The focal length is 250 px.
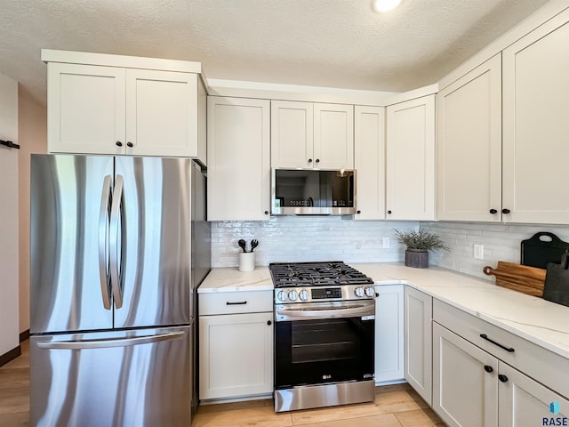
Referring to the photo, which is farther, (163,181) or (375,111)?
(375,111)

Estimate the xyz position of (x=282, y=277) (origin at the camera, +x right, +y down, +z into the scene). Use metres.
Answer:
(-0.02, 0.51, 2.03)

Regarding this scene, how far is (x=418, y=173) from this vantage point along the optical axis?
7.30ft

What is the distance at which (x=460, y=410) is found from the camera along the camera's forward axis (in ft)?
4.85

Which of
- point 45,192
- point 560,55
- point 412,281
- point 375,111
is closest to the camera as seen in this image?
point 560,55

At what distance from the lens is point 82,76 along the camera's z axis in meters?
1.66

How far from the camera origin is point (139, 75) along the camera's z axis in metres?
1.70

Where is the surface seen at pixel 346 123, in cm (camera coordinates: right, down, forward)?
(57, -83, 233)

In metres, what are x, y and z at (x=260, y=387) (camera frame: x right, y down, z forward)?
(-0.18, 1.29, 1.88)

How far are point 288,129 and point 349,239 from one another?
4.19 ft

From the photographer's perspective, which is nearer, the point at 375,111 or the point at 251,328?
the point at 251,328

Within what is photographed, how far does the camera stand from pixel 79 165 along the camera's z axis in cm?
153

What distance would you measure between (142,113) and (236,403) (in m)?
2.24

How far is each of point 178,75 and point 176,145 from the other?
0.48 m

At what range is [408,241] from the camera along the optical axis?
8.35ft

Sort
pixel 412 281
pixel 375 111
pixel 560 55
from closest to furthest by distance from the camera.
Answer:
pixel 560 55, pixel 412 281, pixel 375 111

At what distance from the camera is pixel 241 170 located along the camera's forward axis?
2.20 m

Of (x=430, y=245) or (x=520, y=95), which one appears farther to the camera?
(x=430, y=245)

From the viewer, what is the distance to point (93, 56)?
166cm

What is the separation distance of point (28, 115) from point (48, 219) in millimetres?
2290

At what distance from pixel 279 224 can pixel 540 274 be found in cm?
193

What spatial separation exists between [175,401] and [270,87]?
105 inches

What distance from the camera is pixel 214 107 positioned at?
2.15 m
